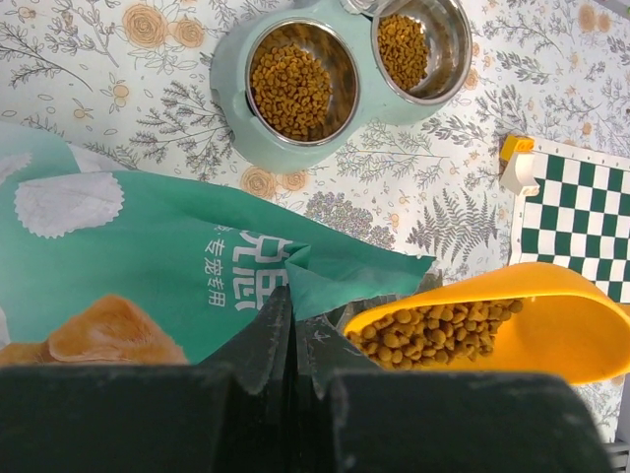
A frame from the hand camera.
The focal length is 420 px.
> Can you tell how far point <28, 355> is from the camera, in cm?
Its depth is about 16.9 cm.
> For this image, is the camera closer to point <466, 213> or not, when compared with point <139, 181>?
No.
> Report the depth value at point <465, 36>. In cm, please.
About 48.6 cm.
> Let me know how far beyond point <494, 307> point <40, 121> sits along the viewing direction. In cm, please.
Just about 15.6 cm.
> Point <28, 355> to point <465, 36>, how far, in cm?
51.0 cm
